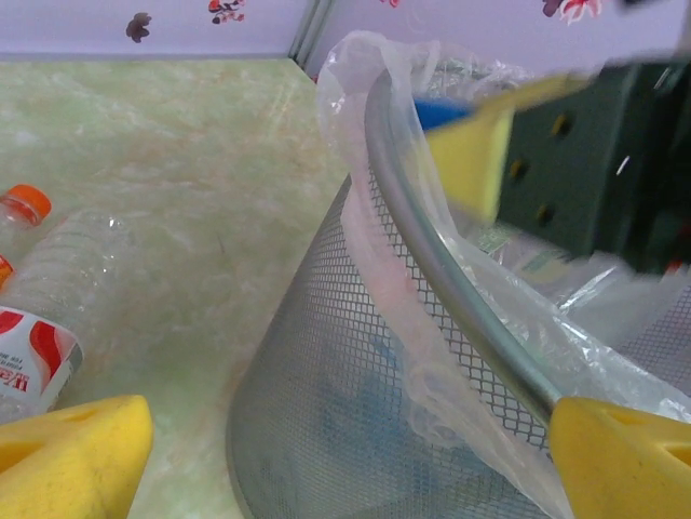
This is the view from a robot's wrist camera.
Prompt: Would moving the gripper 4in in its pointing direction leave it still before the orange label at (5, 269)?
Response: yep

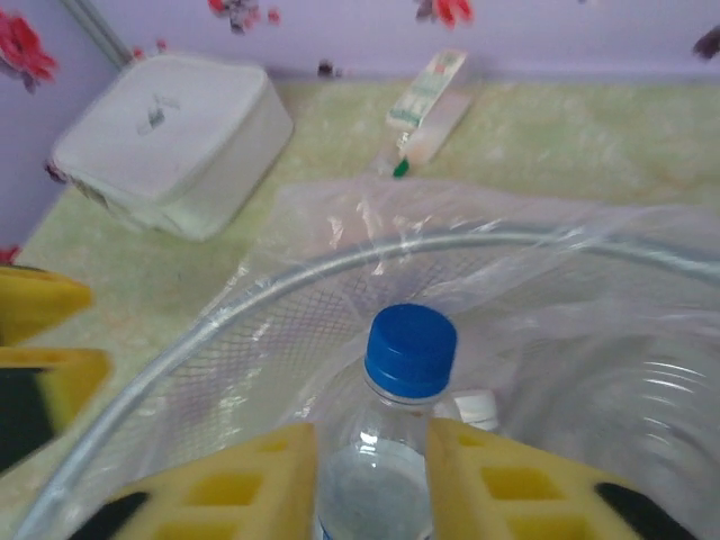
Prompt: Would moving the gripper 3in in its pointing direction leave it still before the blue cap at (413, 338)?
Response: nope

